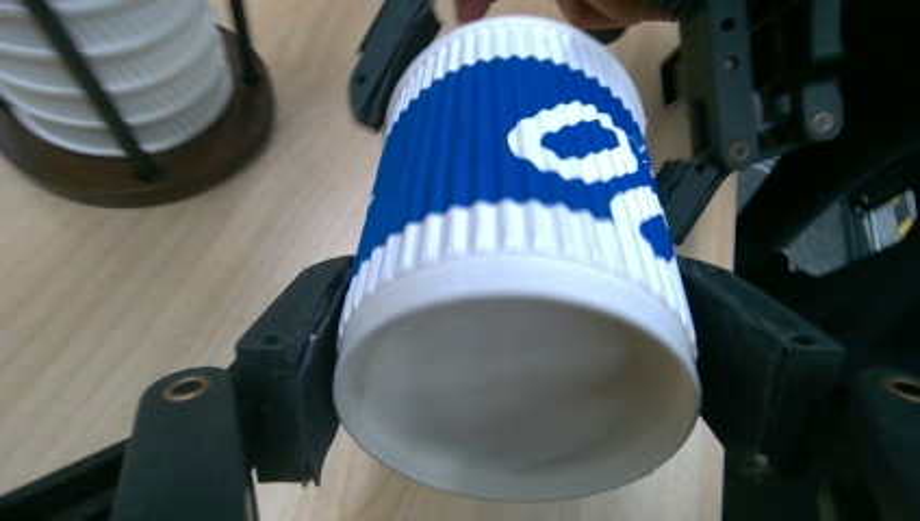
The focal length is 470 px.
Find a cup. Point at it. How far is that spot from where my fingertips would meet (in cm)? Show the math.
Where the fingertips would meet: at (500, 291), depth: about 11.4 cm
Cup: at (510, 218), depth: about 6.3 cm
Ahead = object depth - fingertip depth = 6.3 - 11.4 = -5.1 cm
Right of the fingertips: about -0.3 cm
Down from the fingertips: about -1.3 cm
Total distance = sqrt(ahead^2 + right^2 + down^2) = sqrt((-5.1)^2 + (-0.3)^2 + (-1.3)^2) = 5.3 cm
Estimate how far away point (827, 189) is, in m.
0.383
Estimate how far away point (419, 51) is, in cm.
13.4
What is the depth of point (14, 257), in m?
0.168
